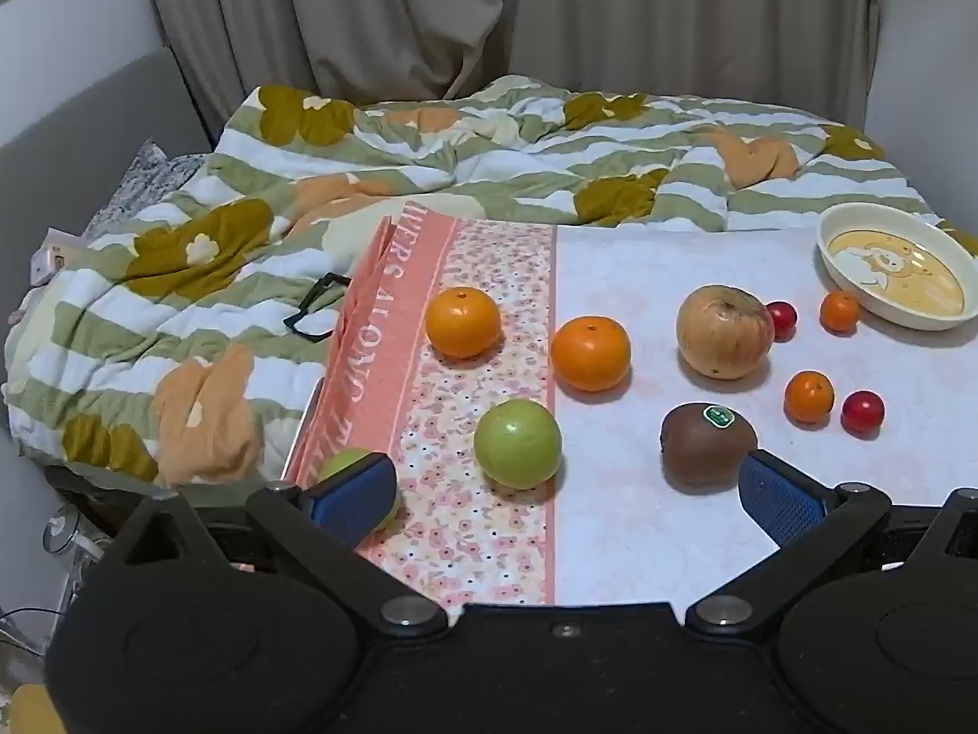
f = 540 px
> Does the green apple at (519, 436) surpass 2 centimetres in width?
yes
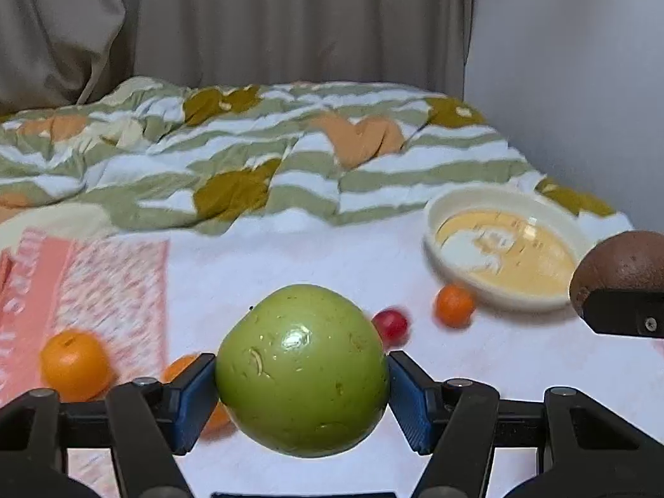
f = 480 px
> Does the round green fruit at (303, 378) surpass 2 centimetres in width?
yes
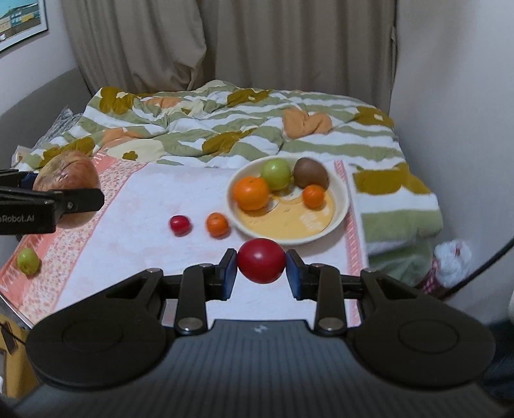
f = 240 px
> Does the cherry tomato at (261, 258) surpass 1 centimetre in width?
yes
